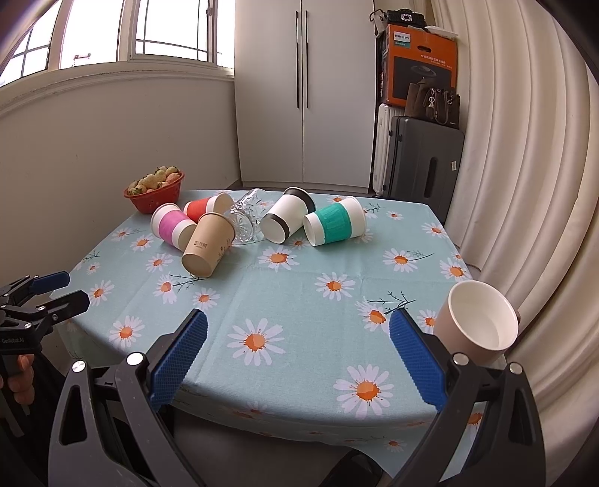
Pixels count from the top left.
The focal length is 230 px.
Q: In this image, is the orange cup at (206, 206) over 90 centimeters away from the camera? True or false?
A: false
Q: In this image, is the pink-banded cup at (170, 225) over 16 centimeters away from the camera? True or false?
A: true
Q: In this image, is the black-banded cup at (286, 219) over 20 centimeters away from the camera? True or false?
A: true
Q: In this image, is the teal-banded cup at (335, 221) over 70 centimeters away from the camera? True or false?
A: false
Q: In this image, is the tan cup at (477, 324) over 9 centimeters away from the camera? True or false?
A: true
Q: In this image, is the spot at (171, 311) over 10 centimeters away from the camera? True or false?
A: true
